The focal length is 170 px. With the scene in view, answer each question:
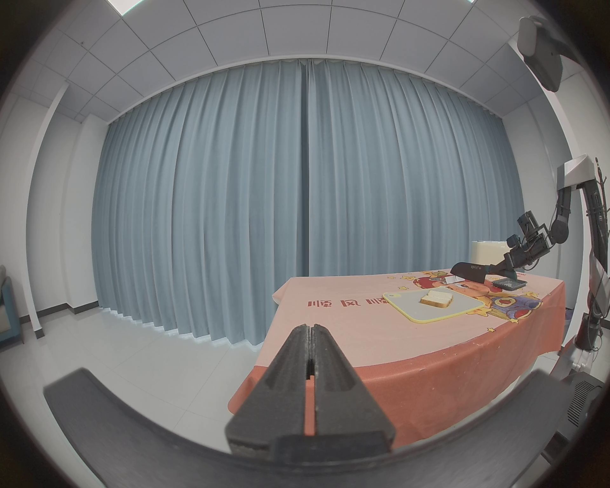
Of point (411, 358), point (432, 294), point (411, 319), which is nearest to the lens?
point (411, 358)

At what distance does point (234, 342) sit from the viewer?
4.084ft

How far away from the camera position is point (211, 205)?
4.012 feet

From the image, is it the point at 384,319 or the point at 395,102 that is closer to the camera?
the point at 384,319

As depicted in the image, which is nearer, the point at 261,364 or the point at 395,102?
the point at 261,364

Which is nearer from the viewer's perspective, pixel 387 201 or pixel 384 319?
pixel 384 319

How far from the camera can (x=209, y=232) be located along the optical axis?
1.226m

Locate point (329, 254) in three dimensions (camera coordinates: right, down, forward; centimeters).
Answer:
(18.7, 8.9, 122.5)

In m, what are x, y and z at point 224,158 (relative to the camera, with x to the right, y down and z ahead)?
(-0.654, -0.696, 1.187)

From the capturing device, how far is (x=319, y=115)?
1.189 meters

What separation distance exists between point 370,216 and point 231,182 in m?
1.122

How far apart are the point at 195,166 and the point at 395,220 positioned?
174.7 cm

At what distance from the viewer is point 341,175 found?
1.209m

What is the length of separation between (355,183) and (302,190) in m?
0.423

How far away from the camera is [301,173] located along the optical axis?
3.915 ft

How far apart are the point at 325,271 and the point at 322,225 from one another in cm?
34.7

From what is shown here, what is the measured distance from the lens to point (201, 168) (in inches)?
47.50

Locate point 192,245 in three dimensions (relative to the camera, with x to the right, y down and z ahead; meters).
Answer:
(-0.925, 0.020, 1.220)

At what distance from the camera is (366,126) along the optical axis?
1.202 m

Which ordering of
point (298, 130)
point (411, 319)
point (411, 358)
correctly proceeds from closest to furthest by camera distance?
point (411, 358) → point (411, 319) → point (298, 130)

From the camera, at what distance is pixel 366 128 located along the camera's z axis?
1.203 m

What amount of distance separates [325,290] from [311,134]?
1.194 metres

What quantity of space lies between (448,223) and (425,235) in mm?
315
